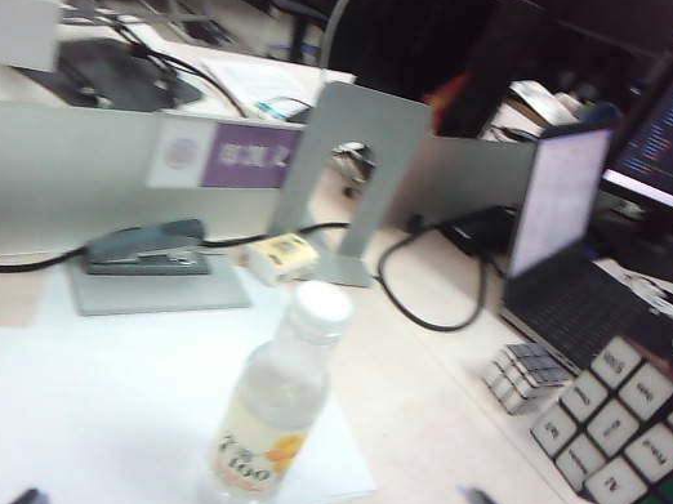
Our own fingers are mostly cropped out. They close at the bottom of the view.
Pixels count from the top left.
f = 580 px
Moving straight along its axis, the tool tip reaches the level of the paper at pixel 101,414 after 0.292 meters.
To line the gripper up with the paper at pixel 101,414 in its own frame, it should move 0.165 meters to the left and 0.259 meters down.
